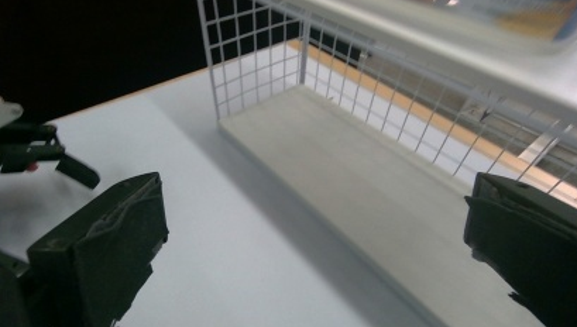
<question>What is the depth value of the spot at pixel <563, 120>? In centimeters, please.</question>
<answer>12.0cm.</answer>
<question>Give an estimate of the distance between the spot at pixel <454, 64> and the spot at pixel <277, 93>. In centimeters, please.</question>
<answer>32.9cm.</answer>
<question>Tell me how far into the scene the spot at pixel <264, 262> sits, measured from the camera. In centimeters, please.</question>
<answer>28.6cm.</answer>
